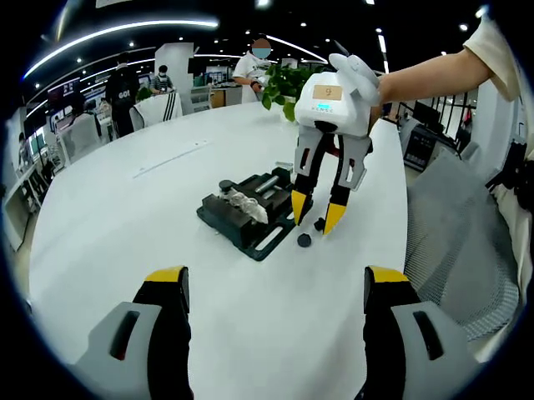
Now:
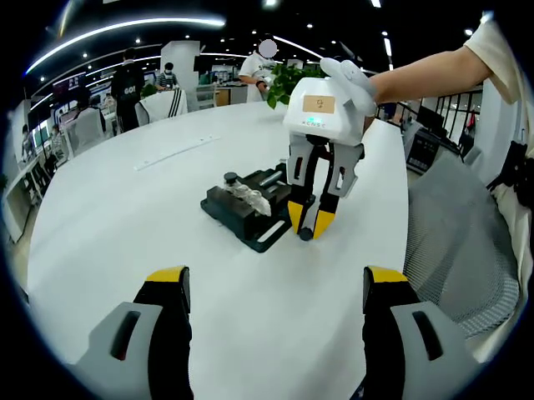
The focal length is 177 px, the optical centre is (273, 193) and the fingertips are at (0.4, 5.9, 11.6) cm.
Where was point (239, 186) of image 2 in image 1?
[234, 194]
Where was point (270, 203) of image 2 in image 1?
[267, 211]
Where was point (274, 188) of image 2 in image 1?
[270, 194]
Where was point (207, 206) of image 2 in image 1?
[203, 214]
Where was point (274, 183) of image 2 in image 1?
[271, 188]
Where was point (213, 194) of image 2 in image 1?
[208, 202]
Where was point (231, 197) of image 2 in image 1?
[227, 206]
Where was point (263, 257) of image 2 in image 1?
[261, 265]
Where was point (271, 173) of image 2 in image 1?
[267, 178]
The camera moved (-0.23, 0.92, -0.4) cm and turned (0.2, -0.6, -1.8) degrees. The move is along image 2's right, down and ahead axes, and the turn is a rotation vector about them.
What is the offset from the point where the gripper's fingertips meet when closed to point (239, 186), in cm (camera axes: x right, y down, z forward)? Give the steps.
In image 1: (234, 194)
Lens distortion: small
With the camera's turn undone = (234, 194) rotated by (-0.2, 0.6, 1.8) degrees = (236, 193)
Parallax in y = 193 − 186 = 7 px, too small to triangulate
Estimated depth ≈ 24.2 cm
Right of the camera = (x − centre x) × depth ÷ focal length = (239 − 273) × 24.2 ÷ 177 = -4.6 cm
Down from the camera = (y − centre y) × depth ÷ focal length = (186 − 193) × 24.2 ÷ 177 = -1.0 cm
Offset = (right, down, depth) − fingertips = (-4.6, -1.0, 24.2) − (0.4, 5.9, 11.6) = (-5.0, -6.9, 12.6) cm
Between the fingers? no
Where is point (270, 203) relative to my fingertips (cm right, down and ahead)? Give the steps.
In image 1: (267, 211)
Lens distortion: small
With the camera's turn undone = (267, 211) rotated by (-0.2, 0.6, 1.8) degrees = (268, 211)
Parallax in y = 211 − 203 = 8 px, too small to triangulate
Estimated depth ≈ 23.8 cm
Right of the camera = (x − centre x) × depth ÷ focal length = (270 − 273) × 23.8 ÷ 177 = -0.4 cm
Down from the camera = (y − centre y) × depth ÷ focal length = (203 − 193) × 23.8 ÷ 177 = 1.3 cm
Offset = (right, down, depth) − fingertips = (-0.4, 1.3, 23.8) − (0.4, 5.9, 11.6) = (-0.8, -4.6, 12.2) cm
Between the fingers? no
